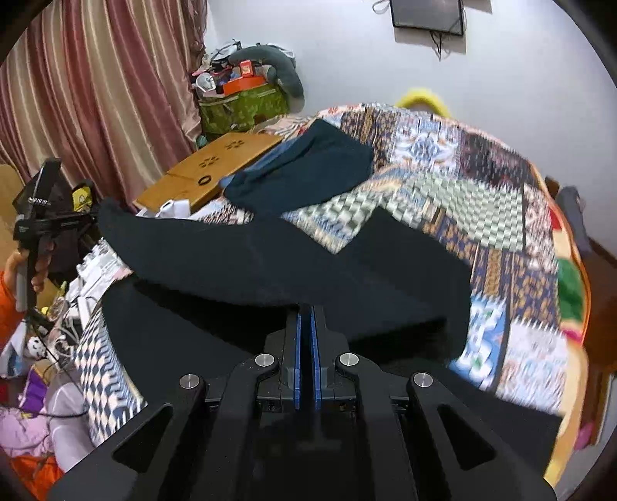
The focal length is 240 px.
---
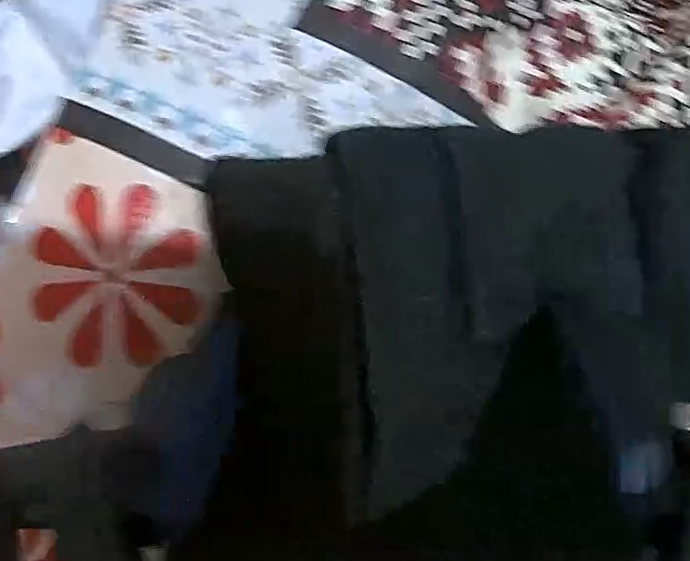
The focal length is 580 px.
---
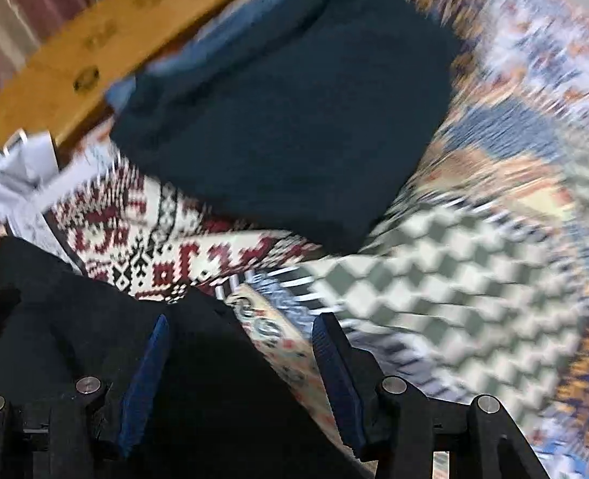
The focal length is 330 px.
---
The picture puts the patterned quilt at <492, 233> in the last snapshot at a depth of 16 cm.
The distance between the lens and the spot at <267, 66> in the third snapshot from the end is 122 cm.
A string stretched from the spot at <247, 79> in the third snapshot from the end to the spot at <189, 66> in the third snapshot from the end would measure 65 cm.
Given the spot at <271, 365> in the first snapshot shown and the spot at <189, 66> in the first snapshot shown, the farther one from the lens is the spot at <189, 66> in the first snapshot shown.
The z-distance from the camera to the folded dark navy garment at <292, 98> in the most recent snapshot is 26 cm.
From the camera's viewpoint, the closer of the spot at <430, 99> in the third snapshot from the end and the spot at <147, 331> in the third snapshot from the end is the spot at <147, 331> in the third snapshot from the end.
